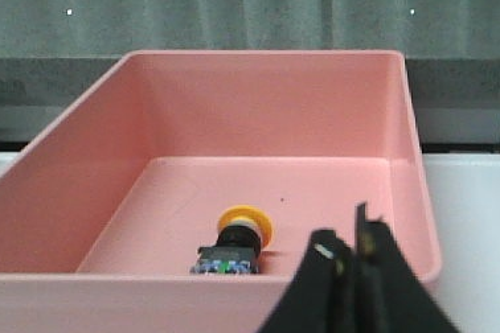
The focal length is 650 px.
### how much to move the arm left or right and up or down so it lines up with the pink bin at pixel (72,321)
Left: 12.2 centimetres; down: 12.3 centimetres

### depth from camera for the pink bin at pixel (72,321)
About 29.0 centimetres

